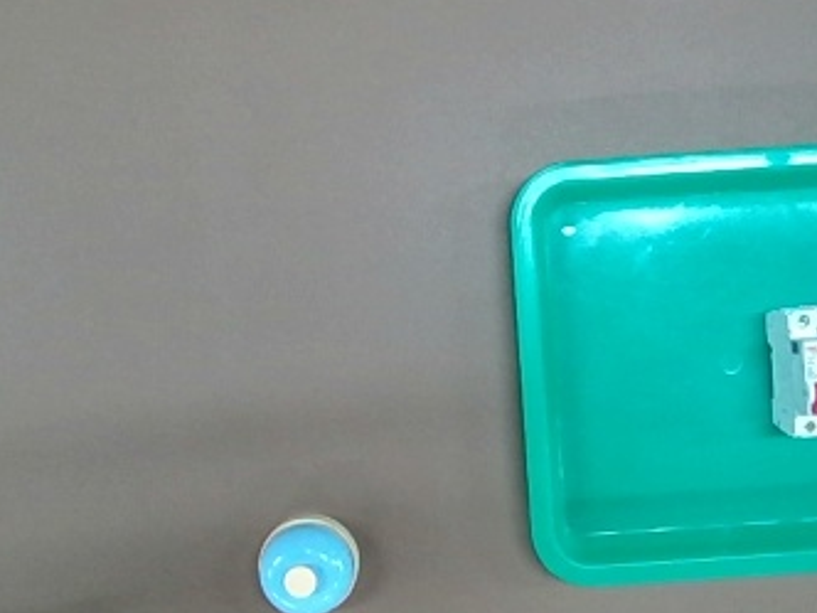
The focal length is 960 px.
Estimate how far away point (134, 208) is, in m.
0.613
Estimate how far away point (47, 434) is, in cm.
62.3
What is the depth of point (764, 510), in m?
0.620
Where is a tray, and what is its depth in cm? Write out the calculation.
Location: (653, 264)
Endpoints: (776, 148), (805, 570)
Apparent span = sqrt((805 - 776)^2 + (570 - 148)^2) = 423 px
Physical span: about 26.3 cm
Depth = focal length * physical span / apparent span = 960 * 26.3 / 423 = 59.7 cm
